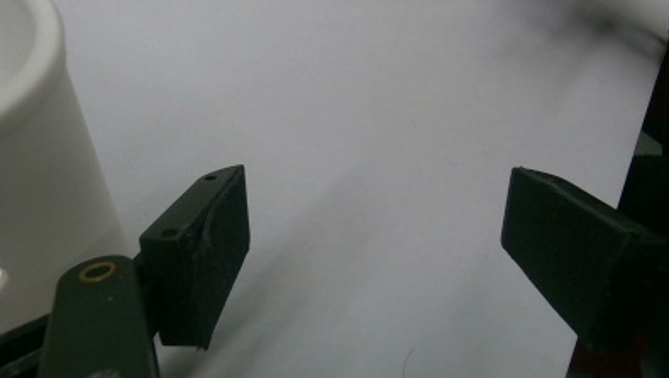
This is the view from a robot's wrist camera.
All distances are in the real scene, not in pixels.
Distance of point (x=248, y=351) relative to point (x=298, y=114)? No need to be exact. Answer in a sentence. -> The distance of point (x=298, y=114) from point (x=248, y=351) is about 11 cm.
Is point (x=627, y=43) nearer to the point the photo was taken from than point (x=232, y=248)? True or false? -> false
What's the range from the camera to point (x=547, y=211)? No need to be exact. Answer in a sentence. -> The camera's distance to point (x=547, y=211) comes out to 8 cm.
